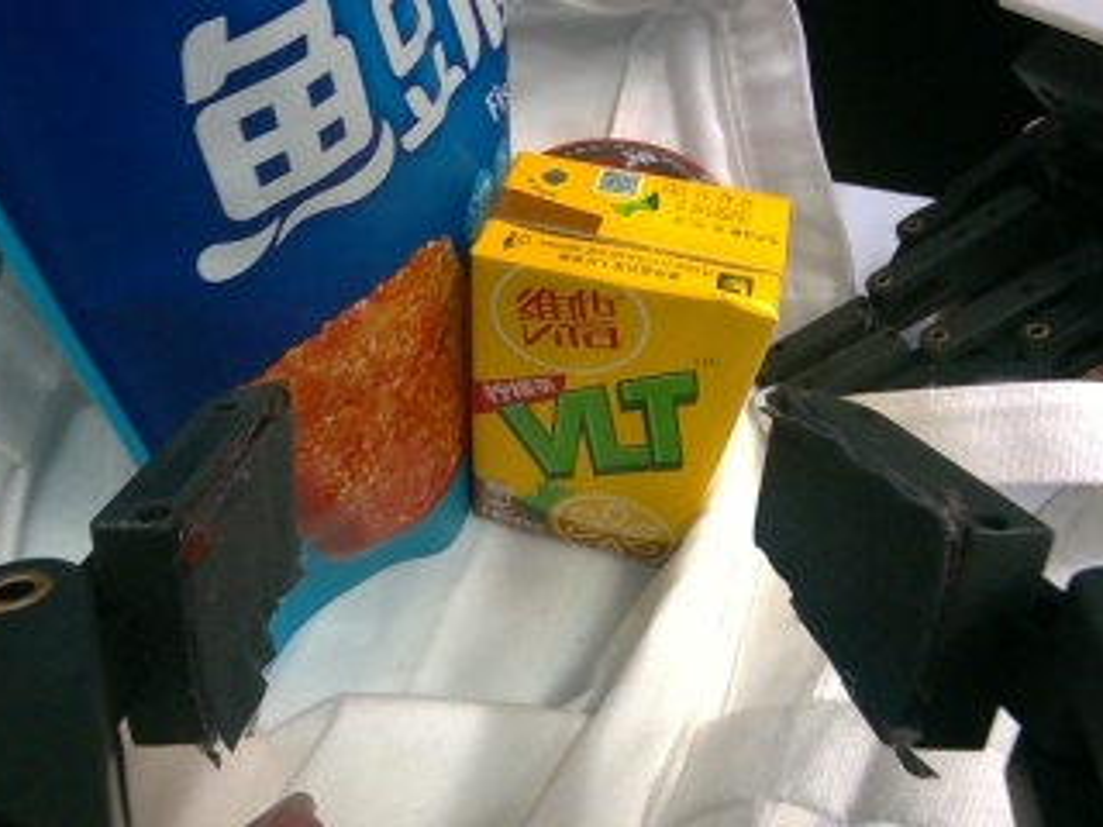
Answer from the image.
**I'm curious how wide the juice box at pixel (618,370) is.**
6.2 centimeters

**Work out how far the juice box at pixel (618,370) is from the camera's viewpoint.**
16.9 centimeters

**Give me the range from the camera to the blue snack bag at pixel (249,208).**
12.0 centimeters

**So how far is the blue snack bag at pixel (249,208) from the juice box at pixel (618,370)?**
8.8 centimeters

